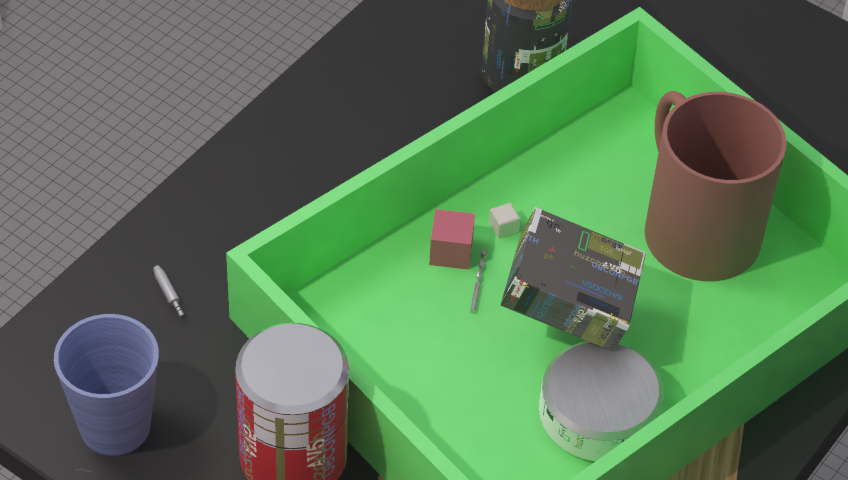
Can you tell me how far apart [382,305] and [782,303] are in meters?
0.295

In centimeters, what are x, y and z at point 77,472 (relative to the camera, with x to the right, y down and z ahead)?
(-23.7, 15.9, 148.0)

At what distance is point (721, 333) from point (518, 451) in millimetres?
185

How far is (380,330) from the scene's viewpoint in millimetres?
1563

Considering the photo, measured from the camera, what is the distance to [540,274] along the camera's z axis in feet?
4.913

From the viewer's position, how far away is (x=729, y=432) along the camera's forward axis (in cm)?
151.8

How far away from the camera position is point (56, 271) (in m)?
2.745

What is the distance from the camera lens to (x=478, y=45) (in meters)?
1.755

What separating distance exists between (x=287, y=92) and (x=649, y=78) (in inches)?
11.28

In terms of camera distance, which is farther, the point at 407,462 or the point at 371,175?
the point at 371,175

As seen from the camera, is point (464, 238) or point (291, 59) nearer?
point (464, 238)

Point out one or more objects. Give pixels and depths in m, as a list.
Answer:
- can [598, 398]: 1.490 m

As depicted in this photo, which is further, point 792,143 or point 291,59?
point 291,59

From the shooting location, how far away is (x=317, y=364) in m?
1.410

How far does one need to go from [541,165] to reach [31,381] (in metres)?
0.426

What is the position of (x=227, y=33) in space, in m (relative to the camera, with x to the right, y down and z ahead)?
(-0.275, -0.289, 3.025)

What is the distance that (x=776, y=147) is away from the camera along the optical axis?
156.4 cm

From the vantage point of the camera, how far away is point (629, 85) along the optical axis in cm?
172.9
